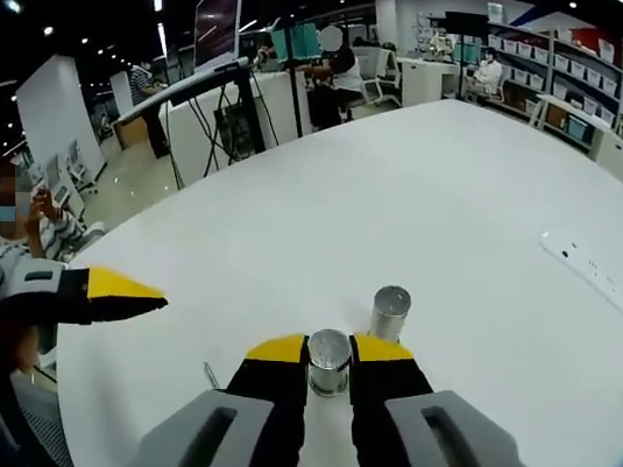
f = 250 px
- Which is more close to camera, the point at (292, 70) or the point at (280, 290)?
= point at (280, 290)
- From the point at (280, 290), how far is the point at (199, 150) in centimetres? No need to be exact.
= 178
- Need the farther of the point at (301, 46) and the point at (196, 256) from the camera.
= point at (301, 46)
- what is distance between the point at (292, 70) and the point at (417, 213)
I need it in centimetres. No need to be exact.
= 155
